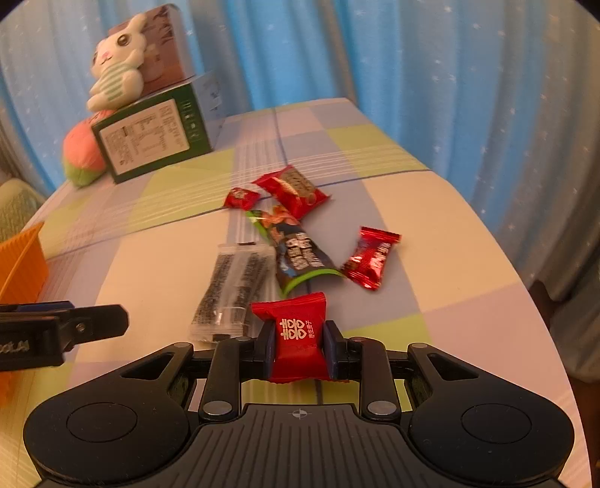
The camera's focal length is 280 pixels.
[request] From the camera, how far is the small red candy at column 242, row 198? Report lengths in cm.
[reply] about 29.0 cm
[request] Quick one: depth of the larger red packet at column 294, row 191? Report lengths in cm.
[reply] about 26.0 cm
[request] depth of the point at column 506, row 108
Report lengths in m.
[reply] about 0.528 m
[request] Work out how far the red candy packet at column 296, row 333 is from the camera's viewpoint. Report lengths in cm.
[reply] about 13.4 cm
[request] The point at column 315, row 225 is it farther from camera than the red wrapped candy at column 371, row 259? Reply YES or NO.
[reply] YES
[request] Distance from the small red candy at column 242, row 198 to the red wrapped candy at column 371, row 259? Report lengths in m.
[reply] about 0.158 m
